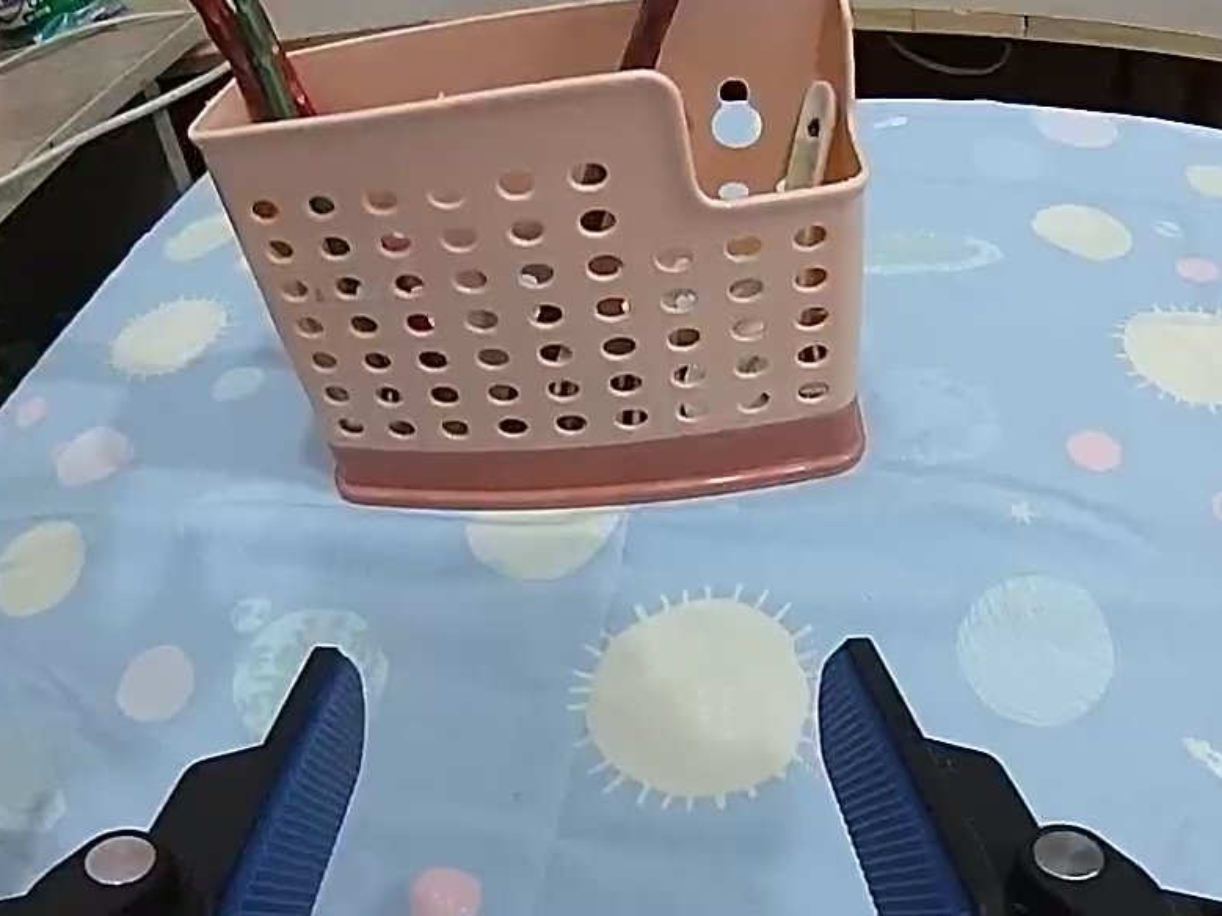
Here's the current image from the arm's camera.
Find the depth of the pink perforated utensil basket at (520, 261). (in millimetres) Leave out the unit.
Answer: 264
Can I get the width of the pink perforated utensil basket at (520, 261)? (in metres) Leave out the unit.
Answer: 0.178
